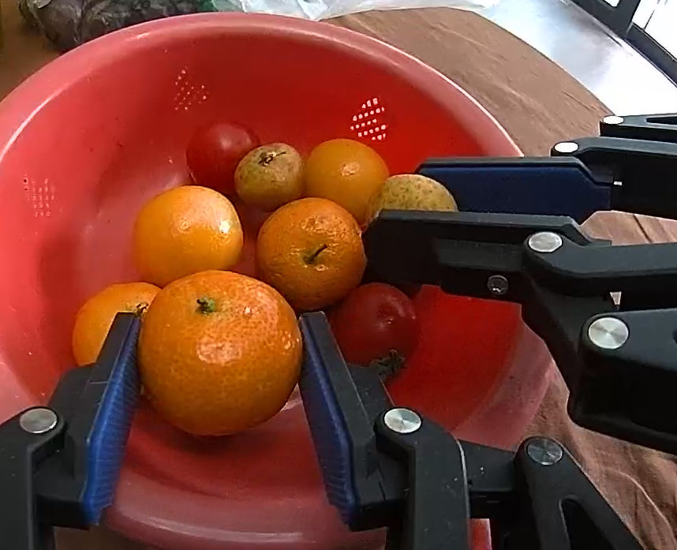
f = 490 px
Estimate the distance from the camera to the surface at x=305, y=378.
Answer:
4.3 inches
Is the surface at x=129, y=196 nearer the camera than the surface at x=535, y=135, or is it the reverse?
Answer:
the surface at x=129, y=196
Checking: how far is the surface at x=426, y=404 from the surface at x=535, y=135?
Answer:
8.3 inches
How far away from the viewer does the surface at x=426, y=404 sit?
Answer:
5.7 inches
